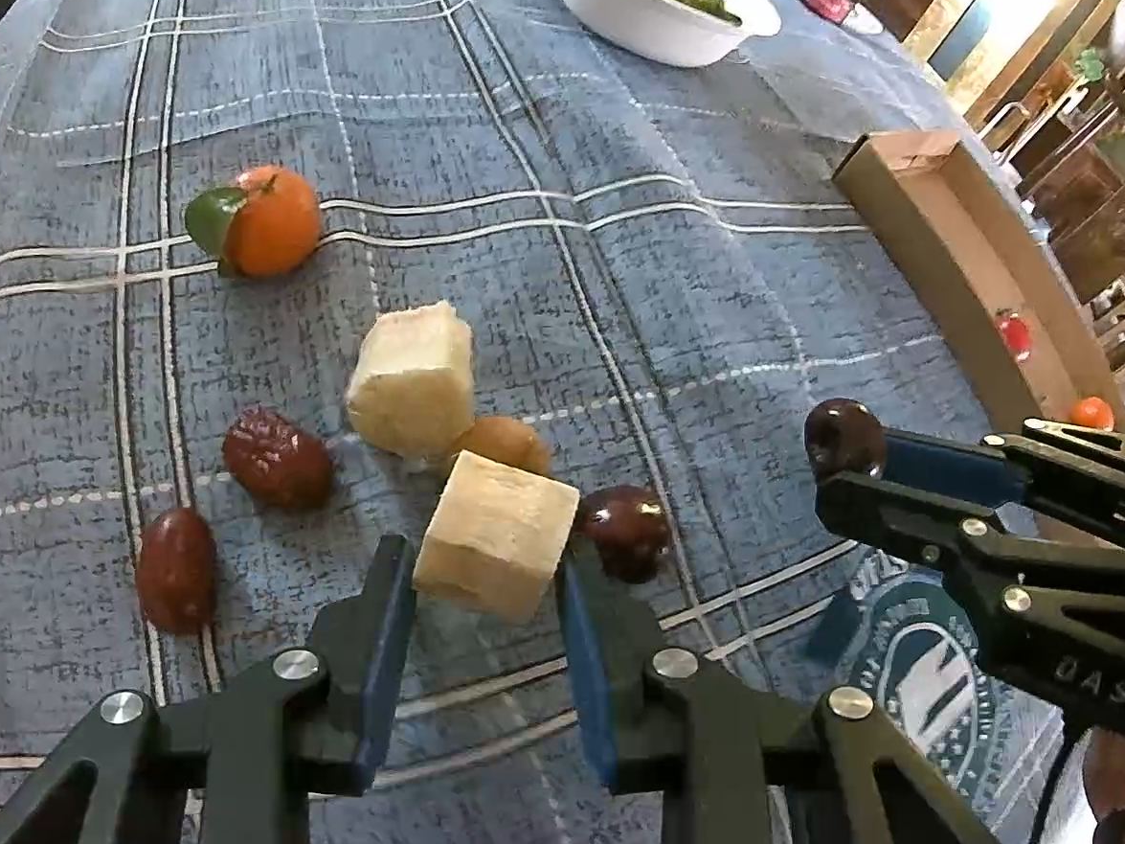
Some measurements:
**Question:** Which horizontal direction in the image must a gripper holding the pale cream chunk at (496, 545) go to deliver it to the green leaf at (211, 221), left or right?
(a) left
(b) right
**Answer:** (a)

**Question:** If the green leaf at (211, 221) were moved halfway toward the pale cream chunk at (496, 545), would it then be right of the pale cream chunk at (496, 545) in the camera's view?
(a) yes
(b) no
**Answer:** (b)

